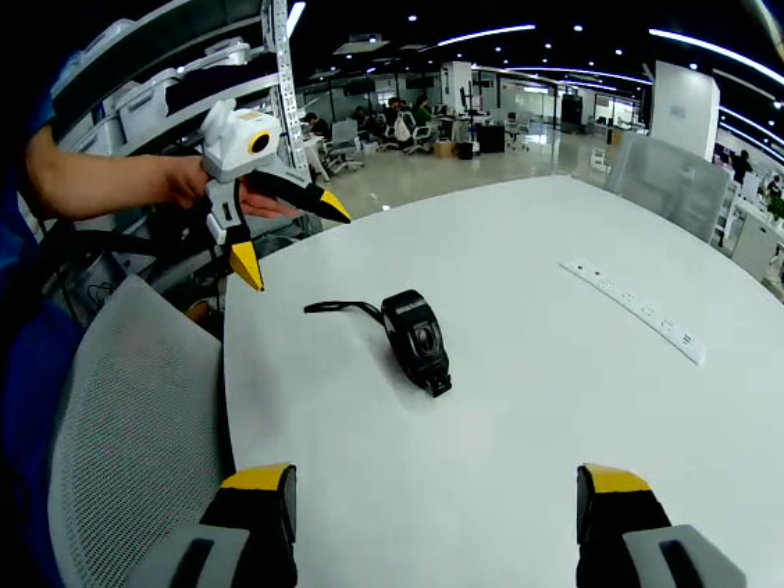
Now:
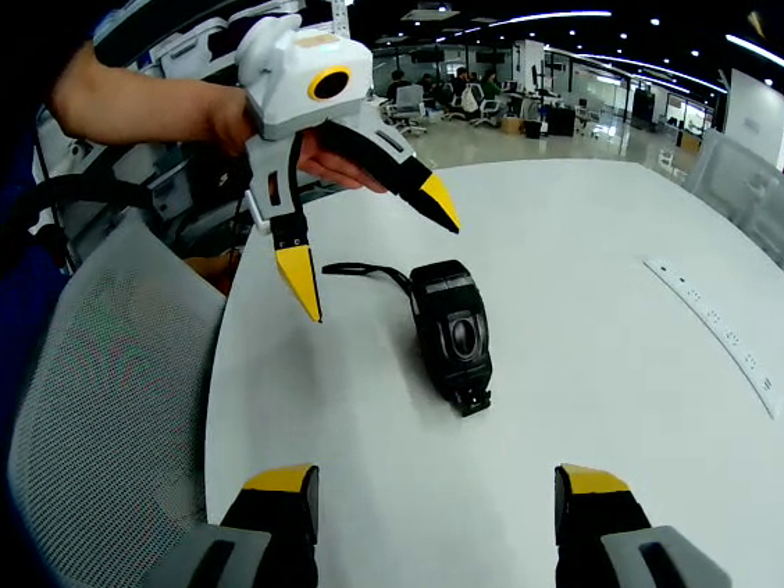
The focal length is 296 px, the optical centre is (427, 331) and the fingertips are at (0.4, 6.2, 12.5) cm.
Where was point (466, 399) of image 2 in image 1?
[434, 384]
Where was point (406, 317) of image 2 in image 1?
[381, 337]
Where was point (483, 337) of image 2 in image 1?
[438, 338]
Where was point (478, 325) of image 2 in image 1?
[434, 331]
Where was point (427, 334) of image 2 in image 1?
[399, 344]
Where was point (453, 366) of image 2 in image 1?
[422, 361]
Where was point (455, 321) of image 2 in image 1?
[418, 329]
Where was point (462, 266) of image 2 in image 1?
[417, 293]
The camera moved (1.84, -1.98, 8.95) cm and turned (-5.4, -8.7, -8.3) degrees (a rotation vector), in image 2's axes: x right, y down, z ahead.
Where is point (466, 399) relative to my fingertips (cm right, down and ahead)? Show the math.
Match in image 1: (434, 384)
Lens distortion: small
Corrected for the turn = (434, 384) rotated by (5.4, 8.7, 8.3) degrees = (473, 360)
Disparity in y = 360 - 399 = -39 px
Pixels from centre = 360 - 331 = 29 px
Depth = (focal length × move down - pixels from centre × move ahead) / disparity = (296 × (-1.98) - 29 × 8.95) / (-39) = (-586.08 - 259.55) / (-39) = -845.63 / (-39) = 21.7 cm
Right of the camera = (x - centre x) × depth / focal length = (466 - 427) × 21.7 / 296 = 2.9 cm
Down from the camera = (y - centre y) × depth / focal length = (399 - 331) × 21.7 / 296 = 5.0 cm
From the fingertips = (right, down, depth) - fingertips = (2.9, 5.0, 21.7) - (0.4, 6.2, 12.5) = (2.5, -1.2, 9.2) cm
Is that point where the fingertips would close? no
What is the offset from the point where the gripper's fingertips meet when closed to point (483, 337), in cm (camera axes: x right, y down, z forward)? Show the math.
Match in image 1: (438, 338)
Lens distortion: small
Corrected for the turn = (438, 338) rotated by (5.4, 8.7, 8.3) degrees = (484, 315)
Disparity in y = 315 - 337 = -22 px
Pixels from centre = 315 - 331 = -16 px
Depth = (focal length × move down - pixels from centre × move ahead) / disparity = (296 × (-1.98) - (-16) × 8.95) / (-22) = (-586.08 - (-143.2)) / (-22) = -442.88 / (-22) = 20.1 cm
Right of the camera = (x - centre x) × depth / focal length = (483 - 427) × 20.1 / 296 = 3.8 cm
Down from the camera = (y - centre y) × depth / focal length = (337 - 331) × 20.1 / 296 = 0.4 cm
From the fingertips = (right, down, depth) - fingertips = (3.8, 0.4, 20.1) - (0.4, 6.2, 12.5) = (3.4, -5.8, 7.6) cm
Is that point where the fingertips would close? no
